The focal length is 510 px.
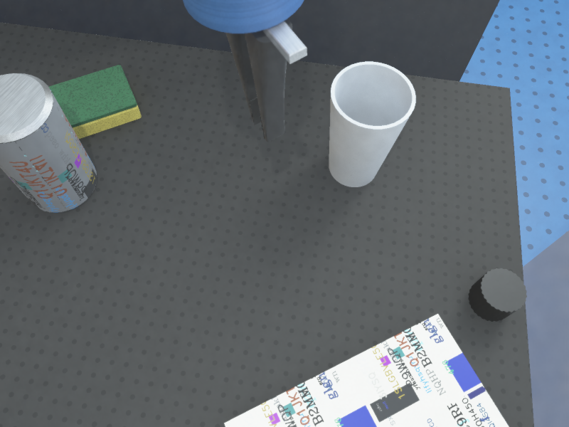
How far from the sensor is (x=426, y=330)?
1.374 ft

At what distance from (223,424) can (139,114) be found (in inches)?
12.21

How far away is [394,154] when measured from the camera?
1.712ft

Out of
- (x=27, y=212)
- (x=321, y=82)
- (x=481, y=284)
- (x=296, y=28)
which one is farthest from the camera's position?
(x=296, y=28)

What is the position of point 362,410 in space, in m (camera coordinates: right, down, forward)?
(0.059, 0.150, 0.390)

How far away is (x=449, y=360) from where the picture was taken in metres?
0.409

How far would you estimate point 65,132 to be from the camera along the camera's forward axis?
0.417 m

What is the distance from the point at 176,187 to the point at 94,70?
0.578 ft

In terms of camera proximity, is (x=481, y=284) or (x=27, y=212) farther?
(x=27, y=212)

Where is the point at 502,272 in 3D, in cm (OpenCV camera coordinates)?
(18.5, 5.0, 43.5)

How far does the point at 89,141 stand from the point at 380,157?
11.40 inches

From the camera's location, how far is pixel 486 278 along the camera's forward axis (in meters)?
0.433

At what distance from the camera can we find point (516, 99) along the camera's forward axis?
1.375 m

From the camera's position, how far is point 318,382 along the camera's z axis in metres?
0.398

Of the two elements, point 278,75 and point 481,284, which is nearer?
point 278,75

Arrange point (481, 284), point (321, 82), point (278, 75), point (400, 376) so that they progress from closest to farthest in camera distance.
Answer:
point (278, 75), point (400, 376), point (481, 284), point (321, 82)

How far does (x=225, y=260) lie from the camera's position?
465 mm

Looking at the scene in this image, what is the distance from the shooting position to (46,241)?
468 millimetres

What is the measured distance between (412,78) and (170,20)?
413mm

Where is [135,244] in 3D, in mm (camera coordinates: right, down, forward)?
(-136, 28, 470)

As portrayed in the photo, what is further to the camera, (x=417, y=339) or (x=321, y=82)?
(x=321, y=82)

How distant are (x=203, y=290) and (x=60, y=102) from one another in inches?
9.35

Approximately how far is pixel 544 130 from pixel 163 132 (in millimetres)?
1143
